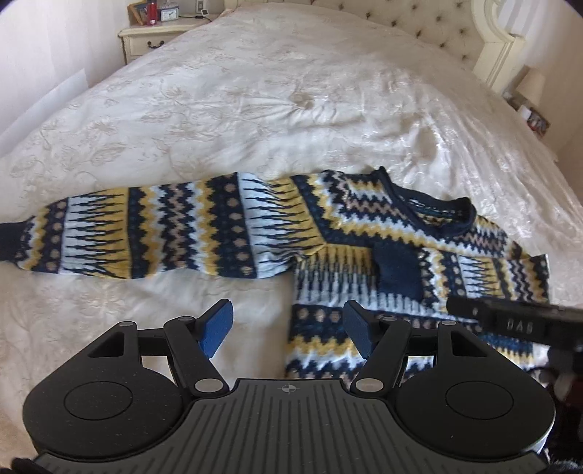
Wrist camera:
Q: Which one is farther, camera-wise: the spot at (x=144, y=338) or the spot at (x=239, y=283)? Reply in plain English.
A: Depth comparison of the spot at (x=144, y=338) and the spot at (x=239, y=283): the farther is the spot at (x=239, y=283).
Q: How much more distant than the spot at (x=77, y=286) is the spot at (x=300, y=191)? Reply in plain English.
A: Behind the spot at (x=77, y=286), at a greater camera distance, sits the spot at (x=300, y=191), by 129 millimetres.
Q: Check whether the distance from the camera to the spot at (x=298, y=69) exceeds 1000 millimetres.
A: no
Q: i need the depth for the spot at (x=313, y=336)
Reply in plain English.
A: The depth of the spot at (x=313, y=336) is 243 millimetres.
